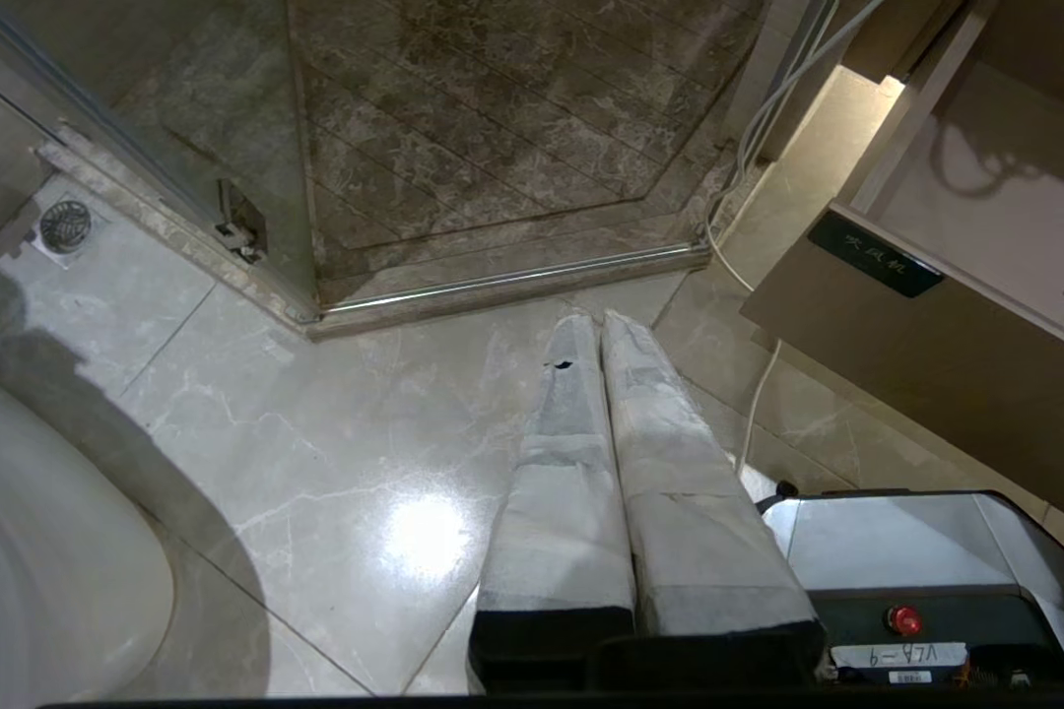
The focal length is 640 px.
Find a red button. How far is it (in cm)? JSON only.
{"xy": [905, 623], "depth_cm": 60.3}
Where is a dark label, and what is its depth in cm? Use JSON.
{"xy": [835, 234], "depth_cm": 50.9}
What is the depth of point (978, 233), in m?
0.690
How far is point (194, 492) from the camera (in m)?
0.897
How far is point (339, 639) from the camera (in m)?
0.844
